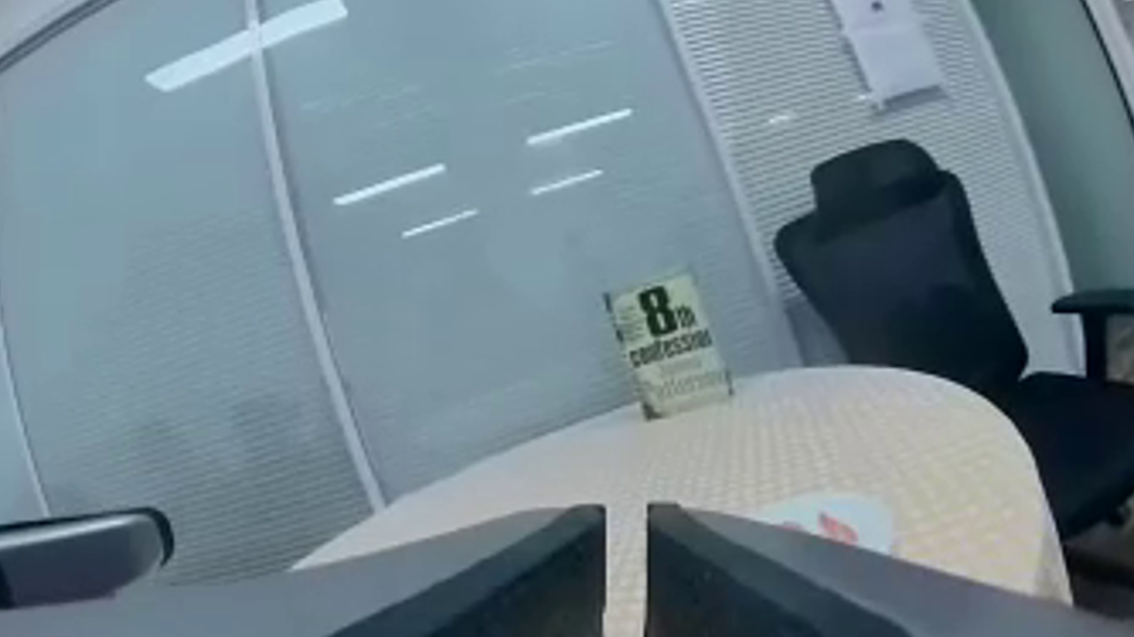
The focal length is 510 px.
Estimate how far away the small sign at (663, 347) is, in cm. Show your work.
Actual size ≈ 16.1 cm
Edges: (625, 360), (709, 332)
Apparent size = √((709 - 625)² + (360 - 332)²) = 89 px
Depth = focal length × actual size / apparent size = 510 × 16.1 / 89 = 92.3 cm
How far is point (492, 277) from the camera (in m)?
1.20
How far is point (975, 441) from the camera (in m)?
0.42
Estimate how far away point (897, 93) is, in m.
1.41
